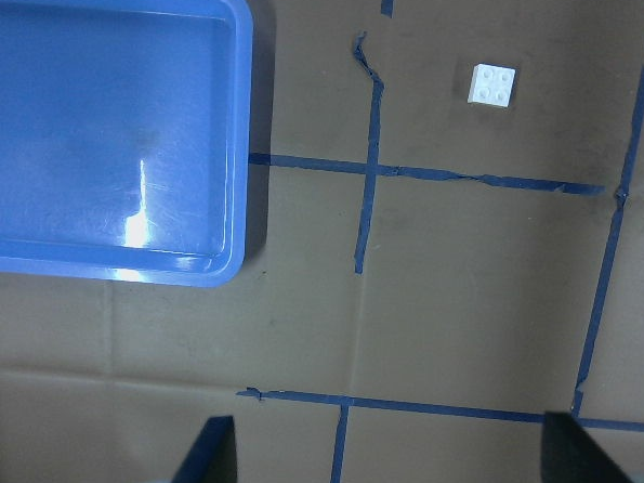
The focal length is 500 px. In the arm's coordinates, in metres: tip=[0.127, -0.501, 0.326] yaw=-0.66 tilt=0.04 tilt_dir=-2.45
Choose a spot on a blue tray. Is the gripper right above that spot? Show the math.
Blue tray: pixel (126, 80)
Going straight down, the gripper lands at: (364, 251)
Offset right in the picture: about -0.215 m
Offset up in the picture: about 0.165 m
Picture right, in the arm's axes = (cos(yaw), sin(yaw)) = (cos(-0.66), sin(-0.66)) = (0.790, -0.613)
Picture up, in the arm's axes = (-sin(yaw), cos(yaw)) = (0.613, 0.790)
Move = offset right * picture right + offset up * picture up = -0.215 * (0.790, -0.613) + 0.165 * (0.613, 0.790) = (-0.069, 0.262) m
New position = tip + move = (0.127, -0.501) + (-0.069, 0.262) = (0.058, -0.239) m
Distance to move = sqrt((-0.069)^2 + 0.262^2) = 0.271 m
Lined up (within 0.02 m)? 0.271 >= 0.02, so no
